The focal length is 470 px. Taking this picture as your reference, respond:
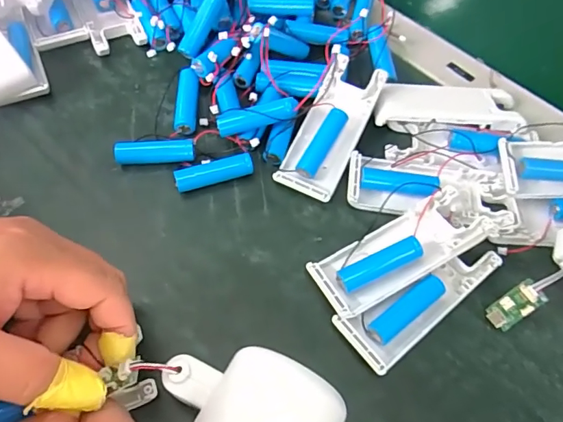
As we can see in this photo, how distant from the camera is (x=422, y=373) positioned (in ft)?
0.855

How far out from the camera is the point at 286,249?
0.950 ft

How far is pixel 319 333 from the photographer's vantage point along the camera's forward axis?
26.6cm

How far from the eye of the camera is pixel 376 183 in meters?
0.304

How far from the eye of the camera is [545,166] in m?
0.299

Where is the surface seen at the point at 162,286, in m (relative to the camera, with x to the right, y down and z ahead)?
(-0.070, 0.044, 0.275)

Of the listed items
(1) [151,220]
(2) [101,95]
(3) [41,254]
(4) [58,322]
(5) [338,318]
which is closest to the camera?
(3) [41,254]

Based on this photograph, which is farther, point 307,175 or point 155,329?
point 307,175

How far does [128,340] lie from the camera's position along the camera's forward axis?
0.725ft

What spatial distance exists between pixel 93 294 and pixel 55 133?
15.9 cm

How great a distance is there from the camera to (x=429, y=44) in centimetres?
37.8

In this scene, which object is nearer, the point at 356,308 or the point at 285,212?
the point at 356,308

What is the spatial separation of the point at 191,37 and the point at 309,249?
0.578 ft

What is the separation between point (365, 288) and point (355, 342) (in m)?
0.032

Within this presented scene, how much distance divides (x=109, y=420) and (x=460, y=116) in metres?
0.278

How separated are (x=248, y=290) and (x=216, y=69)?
0.153 metres

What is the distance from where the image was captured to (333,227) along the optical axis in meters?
0.299

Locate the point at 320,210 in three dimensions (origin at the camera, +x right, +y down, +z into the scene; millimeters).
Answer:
(25, 0, 304)

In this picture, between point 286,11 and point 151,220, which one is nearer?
point 151,220

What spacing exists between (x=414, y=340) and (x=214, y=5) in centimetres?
26.5

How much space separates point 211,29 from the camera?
348 millimetres

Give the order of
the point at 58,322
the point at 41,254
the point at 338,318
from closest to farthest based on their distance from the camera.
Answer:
the point at 41,254, the point at 58,322, the point at 338,318

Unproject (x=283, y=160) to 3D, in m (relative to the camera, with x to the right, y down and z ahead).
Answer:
(0.002, -0.033, 0.312)
